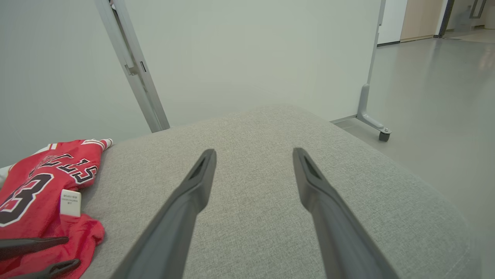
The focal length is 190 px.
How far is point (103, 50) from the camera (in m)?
0.595
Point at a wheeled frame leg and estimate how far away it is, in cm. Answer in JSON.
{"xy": [363, 116], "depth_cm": 101.9}
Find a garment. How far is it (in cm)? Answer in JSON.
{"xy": [60, 167], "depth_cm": 27.7}
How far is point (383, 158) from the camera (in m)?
0.314
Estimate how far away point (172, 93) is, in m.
0.729
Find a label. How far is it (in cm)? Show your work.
Location: (69, 196)
Edge pixels: (70, 215), (71, 190)
Size in pixels = √((71 − 70)² + (215 − 190)²) = 25 px
Real size ≈ 3.0 cm
Distance from the camera = focal length × real size ÷ size in pixels = 190 × 3.0 ÷ 25 = 22.8 cm
